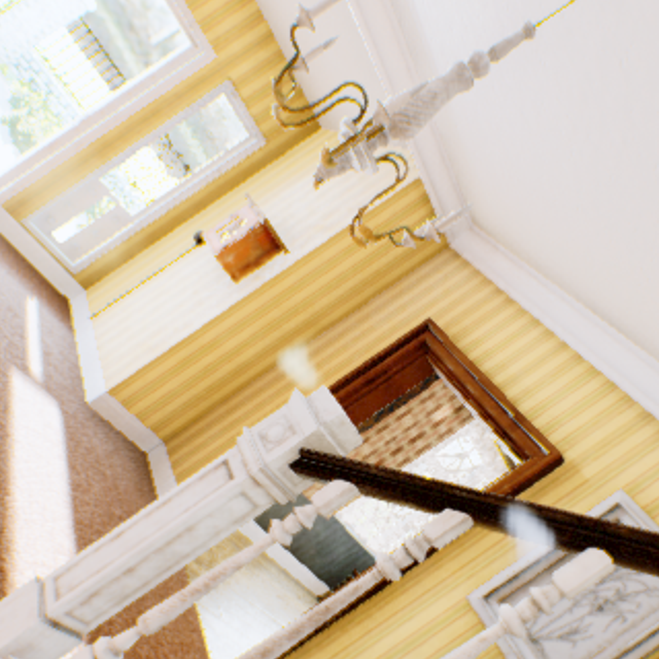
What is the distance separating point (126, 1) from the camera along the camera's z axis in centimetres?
6849

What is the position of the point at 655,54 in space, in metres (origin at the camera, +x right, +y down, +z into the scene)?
(1.14, -0.93, 2.36)

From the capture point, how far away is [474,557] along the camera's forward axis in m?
3.42

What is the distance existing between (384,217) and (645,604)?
335 cm

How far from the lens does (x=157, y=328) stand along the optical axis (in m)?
5.38

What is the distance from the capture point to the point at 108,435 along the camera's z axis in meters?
4.98

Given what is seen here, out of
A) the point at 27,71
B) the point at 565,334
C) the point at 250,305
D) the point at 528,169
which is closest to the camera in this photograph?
the point at 528,169

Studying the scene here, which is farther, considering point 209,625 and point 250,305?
point 250,305

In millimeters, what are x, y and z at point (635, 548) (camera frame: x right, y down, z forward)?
(721, 517, 1426)

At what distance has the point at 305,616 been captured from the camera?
173cm

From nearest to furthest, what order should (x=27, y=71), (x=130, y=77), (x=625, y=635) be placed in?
(x=625, y=635) → (x=27, y=71) → (x=130, y=77)

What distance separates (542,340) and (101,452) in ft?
10.2

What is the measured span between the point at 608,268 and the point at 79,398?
3.72 m

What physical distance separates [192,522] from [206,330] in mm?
3057

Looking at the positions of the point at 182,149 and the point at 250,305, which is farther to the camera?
the point at 182,149

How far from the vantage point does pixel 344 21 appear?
4999 millimetres

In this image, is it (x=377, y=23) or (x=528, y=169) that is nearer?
(x=528, y=169)

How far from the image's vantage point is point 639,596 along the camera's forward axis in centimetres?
284

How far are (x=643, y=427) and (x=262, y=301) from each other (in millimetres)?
2894

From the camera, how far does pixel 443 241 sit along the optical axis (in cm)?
548

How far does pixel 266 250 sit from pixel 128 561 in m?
3.37

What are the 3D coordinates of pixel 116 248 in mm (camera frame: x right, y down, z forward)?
(-1887, -664, 6396)

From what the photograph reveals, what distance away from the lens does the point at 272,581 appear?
6.04 metres
